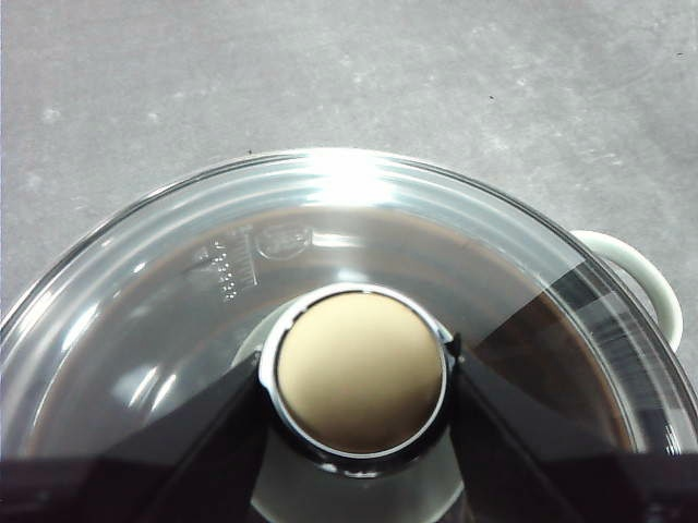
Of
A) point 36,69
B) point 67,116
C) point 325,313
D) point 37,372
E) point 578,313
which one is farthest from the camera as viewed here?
point 36,69

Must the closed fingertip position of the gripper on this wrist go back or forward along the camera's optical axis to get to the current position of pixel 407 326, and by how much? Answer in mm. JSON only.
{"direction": "back", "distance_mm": 18}

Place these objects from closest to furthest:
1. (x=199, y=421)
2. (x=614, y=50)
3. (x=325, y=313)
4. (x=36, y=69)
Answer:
1. (x=199, y=421)
2. (x=325, y=313)
3. (x=36, y=69)
4. (x=614, y=50)

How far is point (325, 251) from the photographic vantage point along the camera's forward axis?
222 mm

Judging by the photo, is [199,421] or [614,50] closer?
[199,421]

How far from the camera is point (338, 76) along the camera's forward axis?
0.462 metres

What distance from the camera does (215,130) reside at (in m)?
0.416

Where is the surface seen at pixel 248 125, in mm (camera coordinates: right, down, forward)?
(-93, -116, 421)

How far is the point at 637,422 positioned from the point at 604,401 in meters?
0.013

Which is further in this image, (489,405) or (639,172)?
(639,172)

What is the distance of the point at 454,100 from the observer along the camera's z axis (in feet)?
1.495

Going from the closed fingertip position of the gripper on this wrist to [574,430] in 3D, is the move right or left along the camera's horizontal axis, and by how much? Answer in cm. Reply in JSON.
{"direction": "right", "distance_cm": 3.8}

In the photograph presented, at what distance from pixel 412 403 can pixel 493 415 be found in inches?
0.70

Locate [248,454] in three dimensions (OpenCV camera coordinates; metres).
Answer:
(-0.025, 0.044, 0.113)

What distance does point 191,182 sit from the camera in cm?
21.0

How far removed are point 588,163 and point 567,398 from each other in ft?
0.946

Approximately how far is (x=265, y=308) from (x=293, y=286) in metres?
0.016

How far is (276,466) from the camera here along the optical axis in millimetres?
118

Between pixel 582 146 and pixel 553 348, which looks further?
pixel 582 146

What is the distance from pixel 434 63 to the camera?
0.482 m

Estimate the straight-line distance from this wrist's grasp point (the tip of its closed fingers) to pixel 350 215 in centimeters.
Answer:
10.1

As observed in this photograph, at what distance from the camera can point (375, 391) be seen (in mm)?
108

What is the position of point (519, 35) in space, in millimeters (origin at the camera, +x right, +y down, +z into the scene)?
(168, -235, 515)

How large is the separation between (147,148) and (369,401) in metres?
0.362

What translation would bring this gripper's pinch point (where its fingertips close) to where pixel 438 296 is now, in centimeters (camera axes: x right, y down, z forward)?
(3.6, -1.2, 8.7)

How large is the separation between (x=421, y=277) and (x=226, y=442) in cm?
13.7

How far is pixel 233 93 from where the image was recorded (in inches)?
17.37
